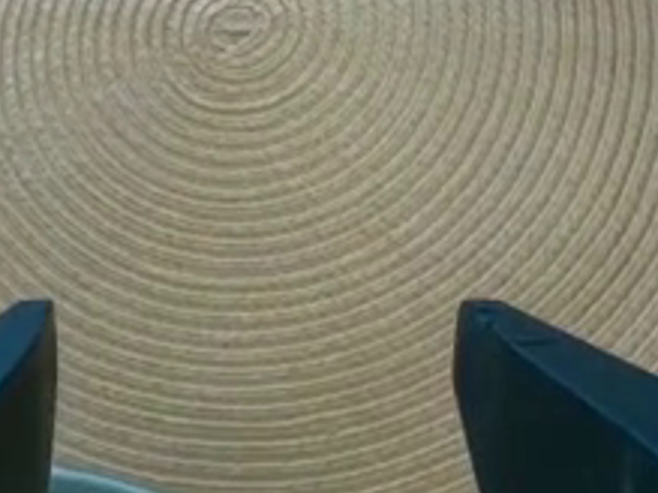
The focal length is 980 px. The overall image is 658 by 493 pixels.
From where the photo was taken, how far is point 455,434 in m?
0.261

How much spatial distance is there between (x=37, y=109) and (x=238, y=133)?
0.064 metres

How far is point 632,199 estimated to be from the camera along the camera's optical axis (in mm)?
277

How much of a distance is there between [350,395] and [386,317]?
0.91 inches

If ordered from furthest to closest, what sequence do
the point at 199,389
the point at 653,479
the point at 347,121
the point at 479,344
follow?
the point at 347,121
the point at 199,389
the point at 479,344
the point at 653,479

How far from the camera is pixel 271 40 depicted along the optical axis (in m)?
0.297

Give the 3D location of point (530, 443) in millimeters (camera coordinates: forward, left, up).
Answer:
(94, -18, -18)

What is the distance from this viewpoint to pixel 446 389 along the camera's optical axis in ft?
0.868

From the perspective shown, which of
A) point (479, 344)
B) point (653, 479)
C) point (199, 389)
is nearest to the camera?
point (653, 479)

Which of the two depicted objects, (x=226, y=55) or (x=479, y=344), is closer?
(x=479, y=344)

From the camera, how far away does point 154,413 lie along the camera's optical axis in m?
0.265

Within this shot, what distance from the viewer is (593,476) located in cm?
8.4

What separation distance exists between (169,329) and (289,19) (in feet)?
0.334

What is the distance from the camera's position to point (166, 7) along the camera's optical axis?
0.990 ft

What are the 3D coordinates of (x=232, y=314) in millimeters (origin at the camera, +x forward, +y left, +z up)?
(273, 27, -19)

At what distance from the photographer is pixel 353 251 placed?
0.277 meters

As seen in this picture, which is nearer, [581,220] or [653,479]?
[653,479]

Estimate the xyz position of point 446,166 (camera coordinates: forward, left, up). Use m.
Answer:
(0.283, -0.032, 0.023)

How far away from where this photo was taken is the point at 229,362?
0.269m

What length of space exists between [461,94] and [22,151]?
0.432ft

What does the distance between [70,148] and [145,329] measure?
0.062m

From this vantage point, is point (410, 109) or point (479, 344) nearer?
point (479, 344)

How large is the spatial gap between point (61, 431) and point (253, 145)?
98mm
